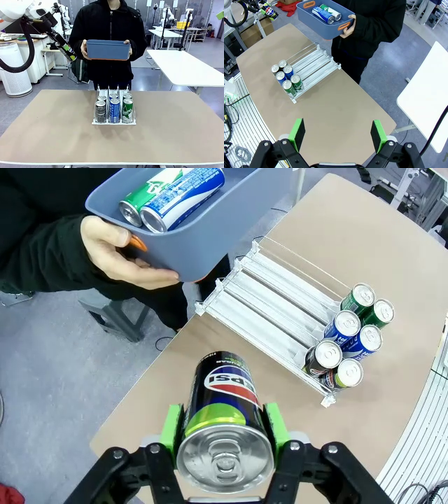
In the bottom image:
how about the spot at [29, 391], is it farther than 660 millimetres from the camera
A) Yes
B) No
A

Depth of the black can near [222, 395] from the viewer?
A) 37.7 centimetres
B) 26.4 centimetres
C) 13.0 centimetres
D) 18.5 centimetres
C

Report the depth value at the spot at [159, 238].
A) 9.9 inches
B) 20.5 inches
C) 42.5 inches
A

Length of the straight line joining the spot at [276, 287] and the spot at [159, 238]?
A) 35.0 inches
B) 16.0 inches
B

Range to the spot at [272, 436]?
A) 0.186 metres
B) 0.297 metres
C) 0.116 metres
C

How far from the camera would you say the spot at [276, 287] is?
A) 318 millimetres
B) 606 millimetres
B

